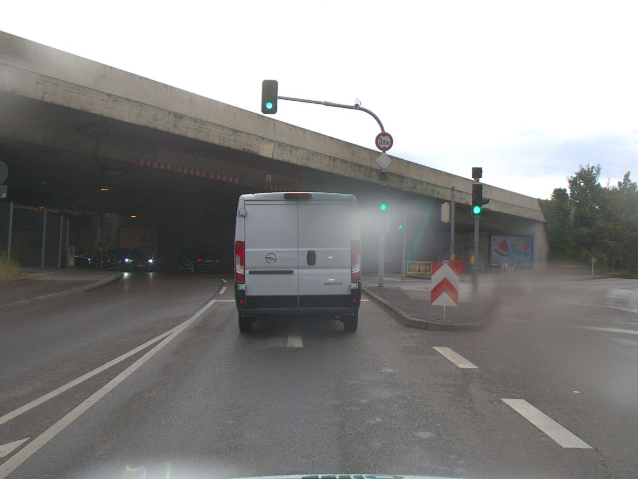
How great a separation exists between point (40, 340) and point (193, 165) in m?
20.2

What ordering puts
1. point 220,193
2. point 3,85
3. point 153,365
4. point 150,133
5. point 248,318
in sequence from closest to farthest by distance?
point 153,365, point 248,318, point 3,85, point 150,133, point 220,193

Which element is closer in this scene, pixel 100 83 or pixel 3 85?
pixel 3 85

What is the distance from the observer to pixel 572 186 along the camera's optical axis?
6396 cm

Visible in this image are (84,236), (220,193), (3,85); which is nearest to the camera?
(3,85)

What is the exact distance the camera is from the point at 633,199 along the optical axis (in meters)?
71.0

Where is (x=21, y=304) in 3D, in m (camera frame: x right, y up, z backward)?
(-6.54, -1.37, -14.14)

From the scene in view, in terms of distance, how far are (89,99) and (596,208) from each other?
54.1 m

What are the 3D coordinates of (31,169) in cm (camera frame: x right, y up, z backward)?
(-1369, 315, -3064)

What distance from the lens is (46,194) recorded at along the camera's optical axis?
40993 mm

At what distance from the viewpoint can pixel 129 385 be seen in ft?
21.9

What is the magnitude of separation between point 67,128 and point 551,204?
147 feet

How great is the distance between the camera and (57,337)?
9957 millimetres

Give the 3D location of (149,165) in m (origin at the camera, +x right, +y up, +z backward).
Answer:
(-7.21, 3.00, -27.42)

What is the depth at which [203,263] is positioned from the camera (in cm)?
4004

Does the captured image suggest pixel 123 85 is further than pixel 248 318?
Yes

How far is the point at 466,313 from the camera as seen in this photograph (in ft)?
43.6

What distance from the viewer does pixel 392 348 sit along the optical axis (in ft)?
30.0

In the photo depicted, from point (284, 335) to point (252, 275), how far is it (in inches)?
45.3

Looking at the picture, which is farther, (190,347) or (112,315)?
(112,315)

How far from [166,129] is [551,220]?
4213cm

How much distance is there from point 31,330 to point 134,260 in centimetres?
2965

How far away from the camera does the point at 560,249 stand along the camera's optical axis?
2298 inches
